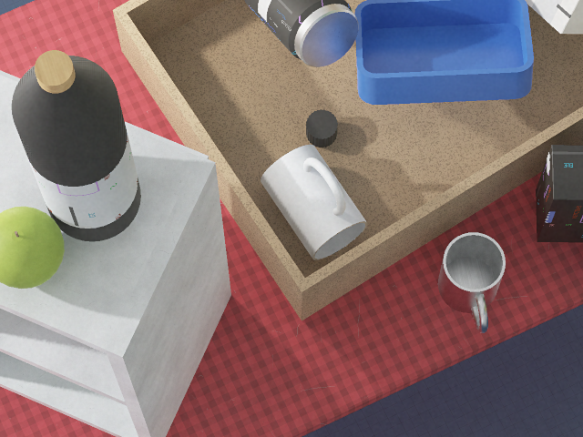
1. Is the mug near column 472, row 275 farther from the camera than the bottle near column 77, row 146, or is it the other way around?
mug
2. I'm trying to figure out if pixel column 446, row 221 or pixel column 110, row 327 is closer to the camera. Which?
pixel column 110, row 327
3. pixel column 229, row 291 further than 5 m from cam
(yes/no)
no
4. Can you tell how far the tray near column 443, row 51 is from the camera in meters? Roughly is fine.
2.2
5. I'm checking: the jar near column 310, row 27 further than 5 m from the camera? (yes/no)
no
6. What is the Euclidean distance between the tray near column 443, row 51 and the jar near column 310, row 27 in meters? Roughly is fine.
0.2
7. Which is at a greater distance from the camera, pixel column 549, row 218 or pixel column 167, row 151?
pixel column 549, row 218
